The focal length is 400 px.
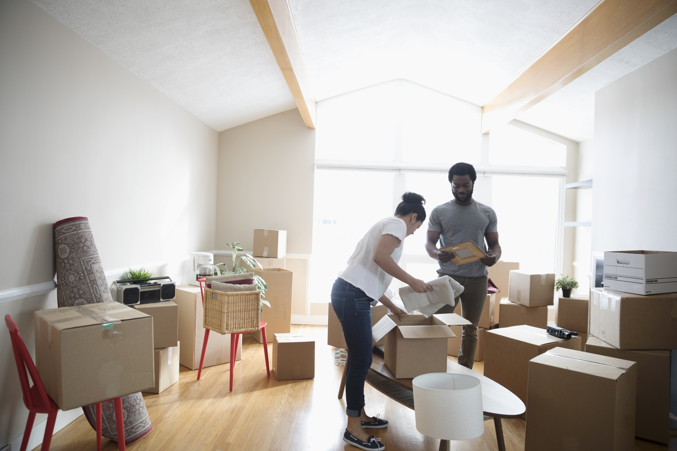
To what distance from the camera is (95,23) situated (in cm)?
235

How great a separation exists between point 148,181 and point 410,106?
326cm

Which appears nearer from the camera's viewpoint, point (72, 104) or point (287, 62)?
point (72, 104)

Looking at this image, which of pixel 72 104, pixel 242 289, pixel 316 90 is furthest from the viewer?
pixel 316 90

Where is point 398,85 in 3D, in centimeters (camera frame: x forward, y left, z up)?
(505, -75, 177)

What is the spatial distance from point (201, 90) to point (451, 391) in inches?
132

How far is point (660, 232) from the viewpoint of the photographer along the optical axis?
9.29ft

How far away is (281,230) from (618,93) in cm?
356

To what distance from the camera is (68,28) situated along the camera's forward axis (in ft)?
7.63

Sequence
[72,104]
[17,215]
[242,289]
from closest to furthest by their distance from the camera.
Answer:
[17,215] < [72,104] < [242,289]

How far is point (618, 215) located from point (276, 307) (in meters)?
3.25

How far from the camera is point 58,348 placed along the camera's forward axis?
1.56m

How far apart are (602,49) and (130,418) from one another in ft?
11.7

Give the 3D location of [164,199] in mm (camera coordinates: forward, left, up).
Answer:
(3615, 1573, 233)

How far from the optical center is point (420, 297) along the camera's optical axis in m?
2.13

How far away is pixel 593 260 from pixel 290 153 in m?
3.45

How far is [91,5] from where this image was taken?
2189 mm

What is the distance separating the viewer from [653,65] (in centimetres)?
295

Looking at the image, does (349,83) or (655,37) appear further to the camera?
(349,83)

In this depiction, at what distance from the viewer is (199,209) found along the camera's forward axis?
14.6 ft

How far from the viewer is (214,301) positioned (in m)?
2.88

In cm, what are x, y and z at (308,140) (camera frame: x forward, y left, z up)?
(501, 37, 106)

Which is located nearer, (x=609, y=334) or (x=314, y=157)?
(x=609, y=334)
